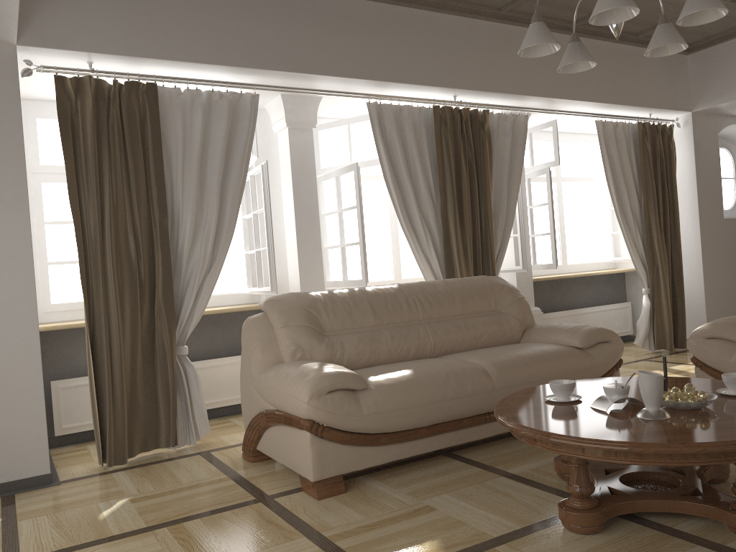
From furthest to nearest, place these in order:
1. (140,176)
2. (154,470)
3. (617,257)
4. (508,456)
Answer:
(617,257), (140,176), (154,470), (508,456)

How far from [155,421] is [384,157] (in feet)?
7.77

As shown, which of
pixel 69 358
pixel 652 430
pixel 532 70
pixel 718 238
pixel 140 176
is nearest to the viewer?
pixel 652 430

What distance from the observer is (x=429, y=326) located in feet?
12.4

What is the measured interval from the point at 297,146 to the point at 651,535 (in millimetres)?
3441

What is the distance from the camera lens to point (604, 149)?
19.1ft

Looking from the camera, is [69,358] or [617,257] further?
[617,257]

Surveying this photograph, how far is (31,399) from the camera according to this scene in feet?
10.8

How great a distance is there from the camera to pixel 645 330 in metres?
6.04

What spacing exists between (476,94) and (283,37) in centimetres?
166

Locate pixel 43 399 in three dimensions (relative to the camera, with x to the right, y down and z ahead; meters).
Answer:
(-1.70, 0.65, 3.33)

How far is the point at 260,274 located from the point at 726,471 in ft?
10.3

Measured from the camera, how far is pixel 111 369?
11.8 feet

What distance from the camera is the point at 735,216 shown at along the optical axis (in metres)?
6.98

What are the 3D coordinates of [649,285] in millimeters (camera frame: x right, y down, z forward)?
(2719, 94, 6160)

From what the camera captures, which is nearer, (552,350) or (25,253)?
(25,253)

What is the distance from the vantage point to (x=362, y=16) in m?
4.38

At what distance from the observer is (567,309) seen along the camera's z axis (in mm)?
6557

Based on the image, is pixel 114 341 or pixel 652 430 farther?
pixel 114 341

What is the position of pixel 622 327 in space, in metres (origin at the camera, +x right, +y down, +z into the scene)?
(2.71, 0.55, 6.81)

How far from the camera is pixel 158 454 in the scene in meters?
3.77

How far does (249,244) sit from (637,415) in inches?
131

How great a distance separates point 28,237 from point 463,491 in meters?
2.52
